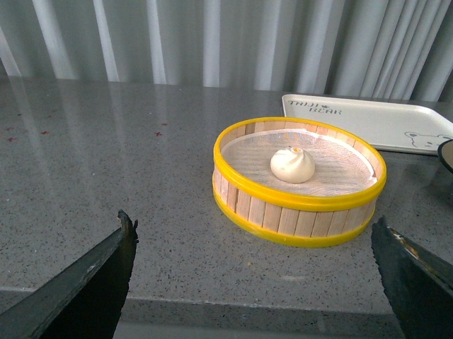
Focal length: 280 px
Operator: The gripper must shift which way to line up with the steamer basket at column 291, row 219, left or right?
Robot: right
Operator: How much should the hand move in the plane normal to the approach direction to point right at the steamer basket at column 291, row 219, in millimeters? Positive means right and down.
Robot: [59, 117]
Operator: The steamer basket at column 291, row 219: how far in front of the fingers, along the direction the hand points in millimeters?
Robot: 152
